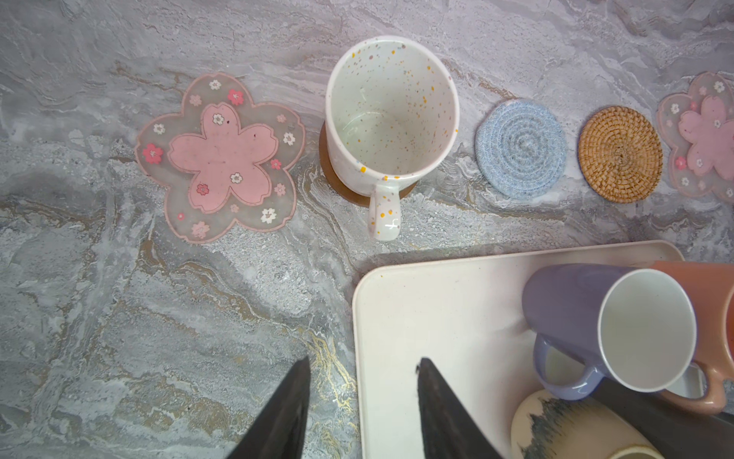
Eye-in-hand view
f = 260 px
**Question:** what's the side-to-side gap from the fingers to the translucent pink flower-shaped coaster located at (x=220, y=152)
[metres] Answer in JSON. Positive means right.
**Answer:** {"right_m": -0.136}

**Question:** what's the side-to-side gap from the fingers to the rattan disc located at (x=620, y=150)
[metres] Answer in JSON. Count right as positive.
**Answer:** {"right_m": 0.304}

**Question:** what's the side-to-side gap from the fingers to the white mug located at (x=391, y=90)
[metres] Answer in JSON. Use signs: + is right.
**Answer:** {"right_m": 0.026}

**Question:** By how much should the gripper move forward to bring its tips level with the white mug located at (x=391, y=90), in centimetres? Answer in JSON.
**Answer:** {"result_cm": 18.1}

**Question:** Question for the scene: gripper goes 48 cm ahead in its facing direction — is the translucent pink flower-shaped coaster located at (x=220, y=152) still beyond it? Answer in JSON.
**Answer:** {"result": false}

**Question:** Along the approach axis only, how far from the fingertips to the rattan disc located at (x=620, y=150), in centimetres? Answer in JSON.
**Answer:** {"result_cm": 24.0}

